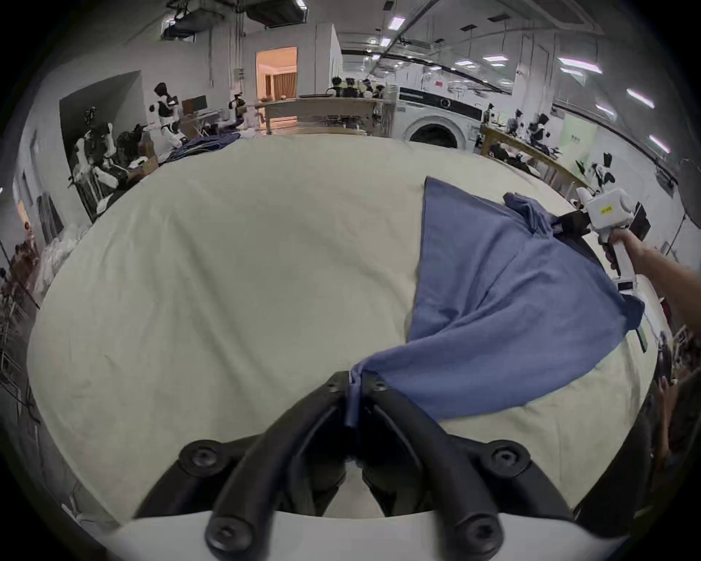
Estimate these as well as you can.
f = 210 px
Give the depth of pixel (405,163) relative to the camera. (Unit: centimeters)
46.0 cm or so.

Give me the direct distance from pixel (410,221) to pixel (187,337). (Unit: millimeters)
About 285 mm apart.

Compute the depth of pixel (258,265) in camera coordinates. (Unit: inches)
The camera is 7.7 in from pixel (258,265).

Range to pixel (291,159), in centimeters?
42.5 cm, roughly.

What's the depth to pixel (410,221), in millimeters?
About 268 mm.

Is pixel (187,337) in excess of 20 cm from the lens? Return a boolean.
false

